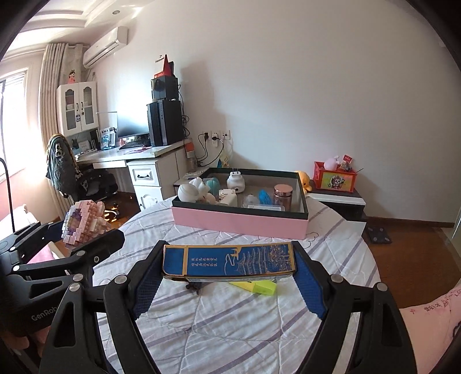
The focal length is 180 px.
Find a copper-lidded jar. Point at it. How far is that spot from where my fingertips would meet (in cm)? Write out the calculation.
Where the fingertips would meet: at (228, 245), depth ≈ 12.9 cm
Copper-lidded jar: at (282, 191), depth ≈ 39.7 cm
Ahead = object depth - fingertip depth = 39.7 - 12.9 = 26.8 cm
Right of the fingertips ≈ 12.7 cm
Down from the fingertips ≈ -4.9 cm
Distance = √(ahead² + right² + down²) = √(26.8² + 12.7² + (-4.9)²) = 30.1 cm
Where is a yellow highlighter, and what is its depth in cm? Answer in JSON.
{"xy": [266, 287], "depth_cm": 22.1}
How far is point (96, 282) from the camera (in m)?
0.23
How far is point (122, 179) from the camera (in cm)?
216.6
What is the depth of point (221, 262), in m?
0.10
